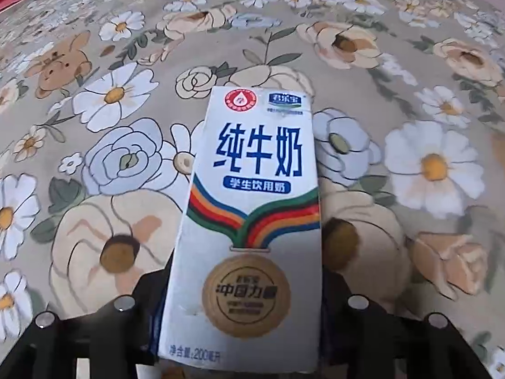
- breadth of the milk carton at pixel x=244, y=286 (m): 0.047
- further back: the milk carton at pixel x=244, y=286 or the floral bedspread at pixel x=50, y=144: floral bedspread
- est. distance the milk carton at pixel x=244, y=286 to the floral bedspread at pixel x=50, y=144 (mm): 199
